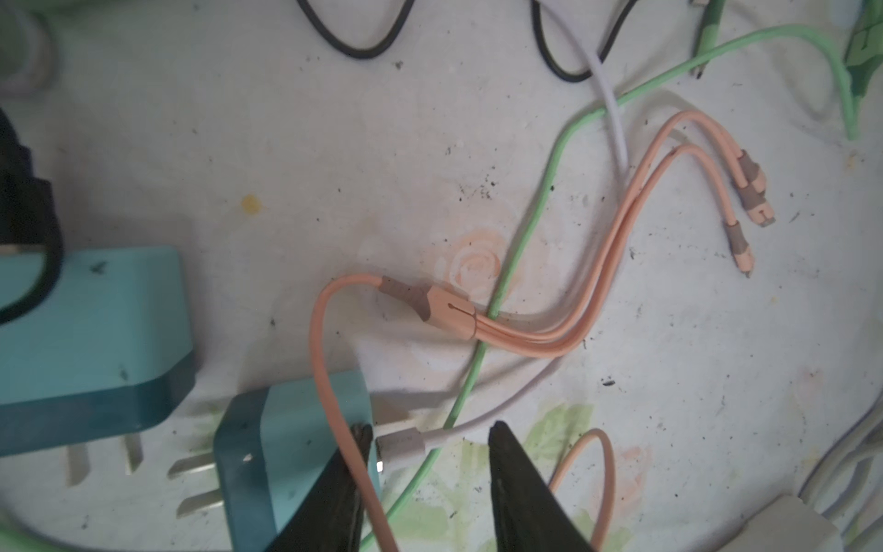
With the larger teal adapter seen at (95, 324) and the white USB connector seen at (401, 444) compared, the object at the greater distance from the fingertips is the larger teal adapter.
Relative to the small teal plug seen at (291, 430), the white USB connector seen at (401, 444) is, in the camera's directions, 30 mm right, 16 mm down and 23 mm forward.
